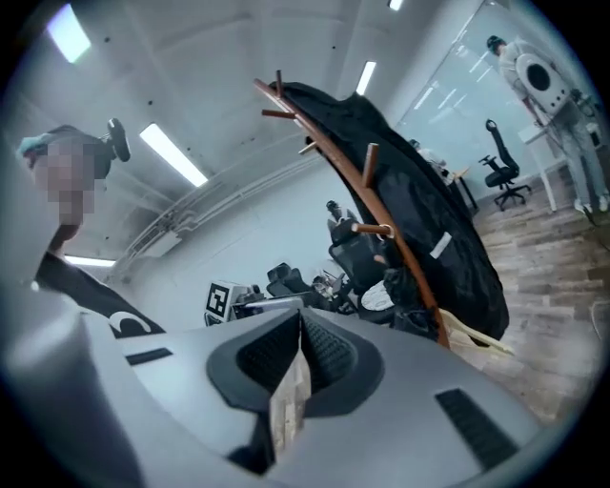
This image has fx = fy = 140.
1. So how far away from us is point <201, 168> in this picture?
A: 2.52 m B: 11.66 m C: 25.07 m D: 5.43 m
A
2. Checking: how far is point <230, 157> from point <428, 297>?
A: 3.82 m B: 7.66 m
A
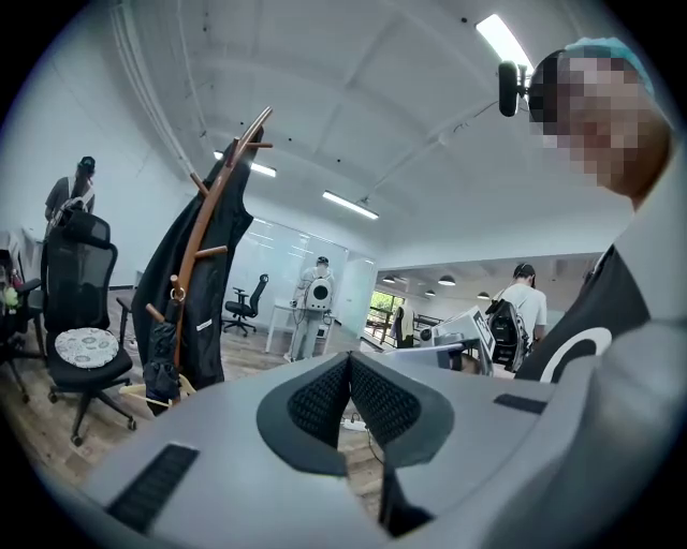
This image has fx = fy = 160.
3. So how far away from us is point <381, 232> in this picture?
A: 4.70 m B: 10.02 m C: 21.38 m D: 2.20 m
A
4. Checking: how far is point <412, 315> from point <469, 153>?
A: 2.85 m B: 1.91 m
A
